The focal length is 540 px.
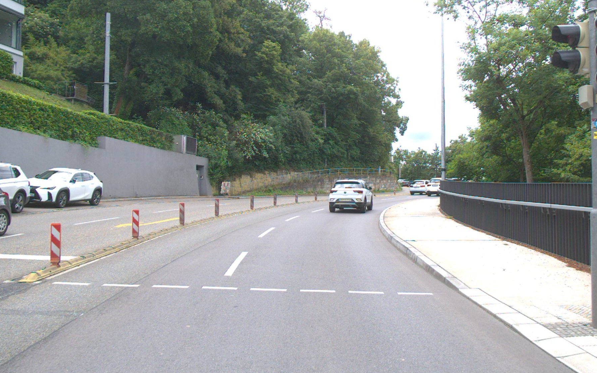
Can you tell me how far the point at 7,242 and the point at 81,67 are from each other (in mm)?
35031

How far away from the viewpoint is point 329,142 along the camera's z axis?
58.6 meters

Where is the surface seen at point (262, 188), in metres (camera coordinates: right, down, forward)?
(-3.05, 0.13, 46.37)

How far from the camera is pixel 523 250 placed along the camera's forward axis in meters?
11.0

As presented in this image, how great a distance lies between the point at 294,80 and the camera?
59866 millimetres

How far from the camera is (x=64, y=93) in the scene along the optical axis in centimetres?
4180

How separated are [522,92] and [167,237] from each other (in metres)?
14.2

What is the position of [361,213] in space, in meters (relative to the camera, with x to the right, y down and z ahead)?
(3.00, 1.22, 25.69)

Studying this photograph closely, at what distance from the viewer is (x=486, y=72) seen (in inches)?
814

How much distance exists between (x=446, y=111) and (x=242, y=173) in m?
23.3

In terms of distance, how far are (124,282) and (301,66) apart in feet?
176

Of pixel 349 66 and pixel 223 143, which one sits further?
pixel 349 66

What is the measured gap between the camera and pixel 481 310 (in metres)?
6.66

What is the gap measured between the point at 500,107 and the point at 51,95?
107ft

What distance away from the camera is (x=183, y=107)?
49359mm

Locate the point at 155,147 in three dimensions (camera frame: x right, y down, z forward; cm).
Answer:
(-950, -249, 3607)

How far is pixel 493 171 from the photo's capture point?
28747 millimetres

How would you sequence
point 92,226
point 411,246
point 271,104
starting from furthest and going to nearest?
point 271,104
point 92,226
point 411,246

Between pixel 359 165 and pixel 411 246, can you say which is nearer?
pixel 411 246

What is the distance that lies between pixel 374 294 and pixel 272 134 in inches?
1613

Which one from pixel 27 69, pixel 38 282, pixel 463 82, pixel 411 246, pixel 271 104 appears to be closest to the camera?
pixel 38 282

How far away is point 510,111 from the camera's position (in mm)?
20367

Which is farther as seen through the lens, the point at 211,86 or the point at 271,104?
the point at 271,104
